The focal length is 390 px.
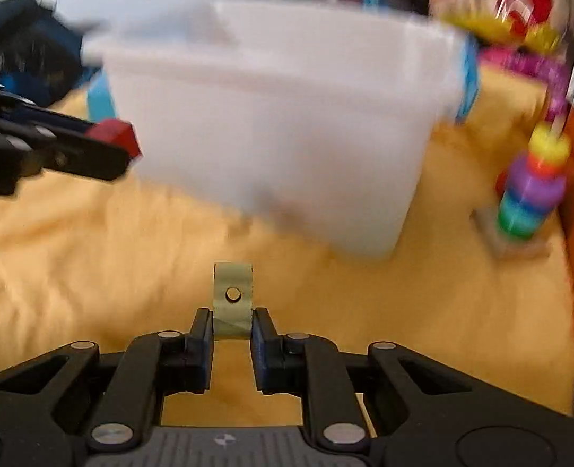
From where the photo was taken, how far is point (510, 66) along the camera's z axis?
41.2cm

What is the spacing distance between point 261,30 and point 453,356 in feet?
1.065

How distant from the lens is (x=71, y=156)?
126mm

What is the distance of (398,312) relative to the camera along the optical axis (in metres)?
0.243

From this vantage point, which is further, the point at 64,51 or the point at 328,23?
the point at 64,51

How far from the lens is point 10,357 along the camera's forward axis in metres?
0.202

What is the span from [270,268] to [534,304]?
195 millimetres

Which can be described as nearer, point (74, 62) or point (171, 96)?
point (171, 96)

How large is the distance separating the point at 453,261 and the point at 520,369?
96 mm

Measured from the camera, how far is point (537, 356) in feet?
0.688

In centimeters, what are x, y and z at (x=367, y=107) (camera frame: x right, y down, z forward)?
(4.3, -6.5, 19.7)

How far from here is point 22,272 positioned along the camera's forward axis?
0.252 meters

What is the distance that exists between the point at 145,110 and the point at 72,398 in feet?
0.832

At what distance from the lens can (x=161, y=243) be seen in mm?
278

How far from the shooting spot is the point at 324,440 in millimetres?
57

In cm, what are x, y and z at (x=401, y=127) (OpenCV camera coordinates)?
(6.1, -5.5, 19.8)

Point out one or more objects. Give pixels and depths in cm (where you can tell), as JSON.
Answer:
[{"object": "yellow cloth", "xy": [24, 266], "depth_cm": 25.6}, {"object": "red cube", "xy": [116, 134], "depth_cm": 14.3}, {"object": "white bin", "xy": [277, 123], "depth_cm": 23.0}, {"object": "ring-stacking toy", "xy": [530, 192]}]
